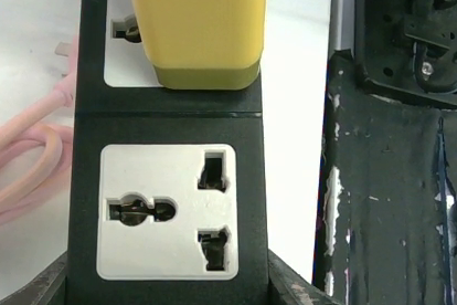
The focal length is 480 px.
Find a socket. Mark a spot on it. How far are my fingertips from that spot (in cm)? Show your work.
Where the fingertips would meet: at (171, 258), depth ≈ 14.9 cm
Socket: at (168, 186), depth ≈ 11.8 cm
Forward = object depth - fingertip depth = 11.8 - 14.9 = -3.1 cm
Right of the fingertips ≈ 0.0 cm
Down from the fingertips ≈ -2.2 cm
Straight-line distance = √(forward² + right² + down²) = √((-3.1)² + 0.0² + (-2.2)²) = 3.8 cm
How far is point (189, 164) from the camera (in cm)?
11.9
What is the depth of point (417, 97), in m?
0.260
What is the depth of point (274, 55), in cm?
26.5
